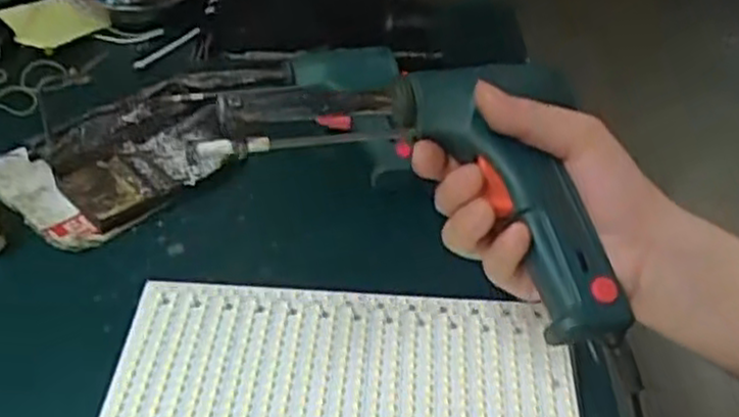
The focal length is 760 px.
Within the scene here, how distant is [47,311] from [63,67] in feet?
0.842

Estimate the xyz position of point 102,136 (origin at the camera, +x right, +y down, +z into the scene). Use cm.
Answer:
(-19.0, -5.1, 54.5)

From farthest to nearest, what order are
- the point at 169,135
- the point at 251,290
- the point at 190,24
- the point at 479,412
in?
the point at 190,24
the point at 169,135
the point at 251,290
the point at 479,412

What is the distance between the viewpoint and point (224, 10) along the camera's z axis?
660 mm

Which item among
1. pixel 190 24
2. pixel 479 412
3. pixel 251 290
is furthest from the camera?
pixel 190 24

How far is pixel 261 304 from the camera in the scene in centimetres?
43.1

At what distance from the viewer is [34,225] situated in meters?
0.500

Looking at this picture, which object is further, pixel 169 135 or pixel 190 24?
pixel 190 24

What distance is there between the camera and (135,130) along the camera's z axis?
0.554 metres

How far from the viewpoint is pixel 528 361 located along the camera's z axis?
408mm

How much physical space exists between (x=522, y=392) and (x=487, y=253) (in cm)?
8.2

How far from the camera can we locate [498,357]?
411 mm

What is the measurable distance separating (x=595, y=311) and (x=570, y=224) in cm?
4.2

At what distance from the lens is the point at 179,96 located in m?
0.574

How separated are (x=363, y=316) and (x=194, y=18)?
36.2 cm

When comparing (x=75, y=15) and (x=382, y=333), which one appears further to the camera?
(x=75, y=15)

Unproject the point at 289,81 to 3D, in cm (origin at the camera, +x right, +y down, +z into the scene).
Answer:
(-6.4, -10.1, 60.8)

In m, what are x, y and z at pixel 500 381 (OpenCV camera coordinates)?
(0.068, 0.090, 0.398)

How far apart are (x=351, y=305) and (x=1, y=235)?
22.5 cm

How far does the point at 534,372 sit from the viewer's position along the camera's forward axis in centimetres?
40.2

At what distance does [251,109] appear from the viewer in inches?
13.54

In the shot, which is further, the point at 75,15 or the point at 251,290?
the point at 75,15

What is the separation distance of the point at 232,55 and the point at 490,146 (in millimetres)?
370
